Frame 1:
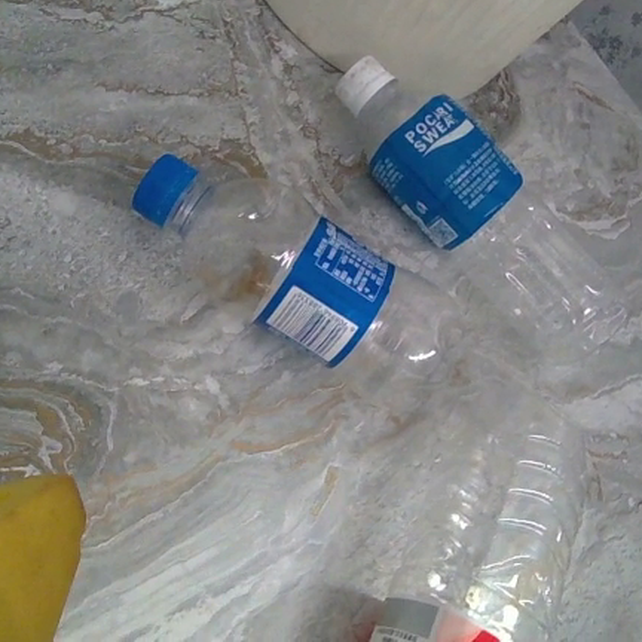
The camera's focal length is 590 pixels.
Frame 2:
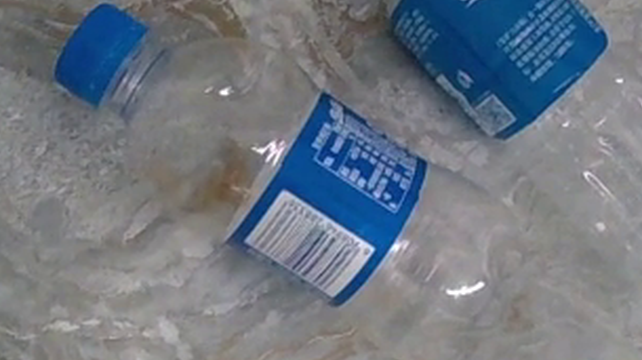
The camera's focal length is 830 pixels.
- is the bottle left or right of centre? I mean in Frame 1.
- right
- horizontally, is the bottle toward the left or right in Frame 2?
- right
